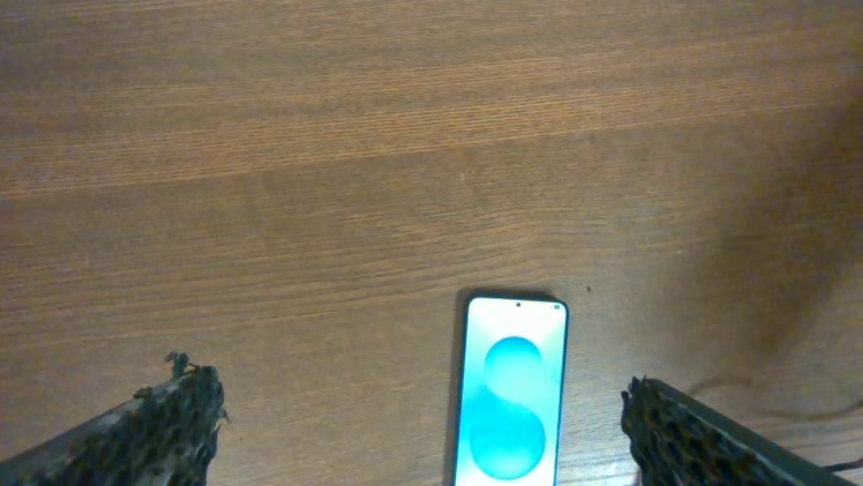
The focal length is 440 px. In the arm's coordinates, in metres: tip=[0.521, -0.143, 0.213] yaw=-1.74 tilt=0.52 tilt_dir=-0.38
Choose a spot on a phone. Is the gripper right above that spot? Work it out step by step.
Phone: pixel (514, 358)
Where the gripper would land: (393, 305)
Error right in the image ~ 0.088 m
Error up in the image ~ -0.038 m
Image right, in the arm's axes = (cos(yaw), sin(yaw)) = (cos(-1.74), sin(-1.74)) = (-0.168, -0.986)
Image up, in the arm's axes = (-sin(yaw), cos(yaw)) = (0.986, -0.168)
Move = error right * image right + error up * image up = 0.088 * (-0.168, -0.986) + (-0.038) * (0.986, -0.168) = (-0.052, -0.080) m
New position = tip + move = (0.521, -0.143) + (-0.052, -0.080) = (0.469, -0.223) m
Length of the move = sqrt((-0.052)**2 + (-0.080)**2) = 0.095 m
Lined up (within 0.02 m)? 0.095 >= 0.02, so no
